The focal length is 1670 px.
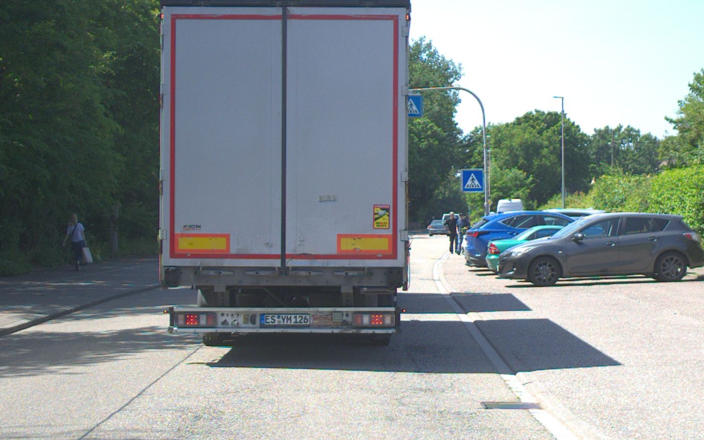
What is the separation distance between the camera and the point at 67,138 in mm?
44584

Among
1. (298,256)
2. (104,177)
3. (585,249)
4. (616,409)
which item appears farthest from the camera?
(104,177)

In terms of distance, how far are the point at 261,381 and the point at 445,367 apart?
234 centimetres

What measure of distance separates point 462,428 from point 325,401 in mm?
1943

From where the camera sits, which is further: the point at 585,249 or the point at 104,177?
the point at 104,177

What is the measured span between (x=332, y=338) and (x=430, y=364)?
1.49 metres

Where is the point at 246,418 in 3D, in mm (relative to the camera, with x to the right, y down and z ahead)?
(-811, 1519, 12825)

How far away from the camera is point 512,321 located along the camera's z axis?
2416cm

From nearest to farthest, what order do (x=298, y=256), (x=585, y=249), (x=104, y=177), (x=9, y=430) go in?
(x=9, y=430) → (x=298, y=256) → (x=585, y=249) → (x=104, y=177)

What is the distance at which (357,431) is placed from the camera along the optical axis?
12203mm

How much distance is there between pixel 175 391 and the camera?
14.9m

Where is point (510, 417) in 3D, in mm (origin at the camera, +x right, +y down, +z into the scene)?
(1278, 1584, 13414)

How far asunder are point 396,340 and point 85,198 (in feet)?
93.5

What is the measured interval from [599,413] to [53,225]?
39.9 meters

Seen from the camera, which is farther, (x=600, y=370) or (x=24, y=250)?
(x=24, y=250)

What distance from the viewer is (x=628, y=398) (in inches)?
563

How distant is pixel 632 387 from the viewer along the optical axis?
15.0 meters

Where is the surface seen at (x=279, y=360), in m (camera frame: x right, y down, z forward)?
(-0.78, 1.51, 18.06)

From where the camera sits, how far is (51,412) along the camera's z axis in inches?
524

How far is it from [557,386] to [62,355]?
6506 millimetres

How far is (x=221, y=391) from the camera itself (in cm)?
1497

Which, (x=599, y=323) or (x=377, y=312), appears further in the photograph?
(x=599, y=323)

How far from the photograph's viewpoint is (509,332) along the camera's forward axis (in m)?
22.3
